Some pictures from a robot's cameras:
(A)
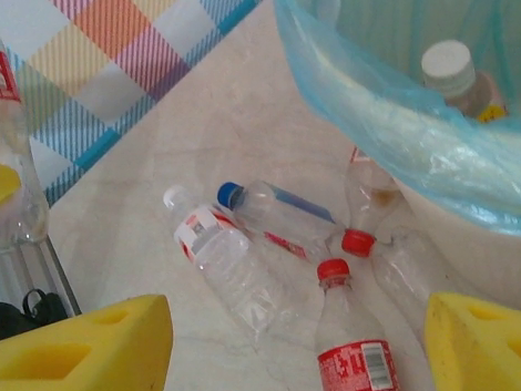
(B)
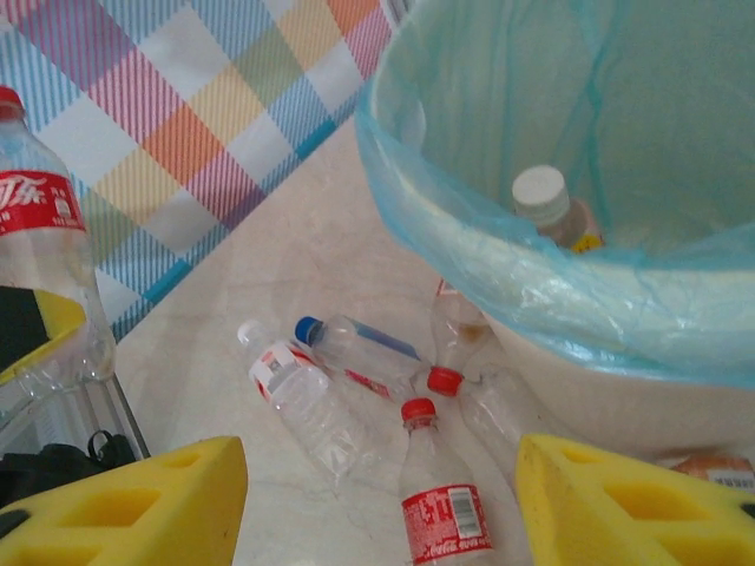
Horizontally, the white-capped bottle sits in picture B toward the right.
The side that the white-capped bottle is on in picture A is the right.
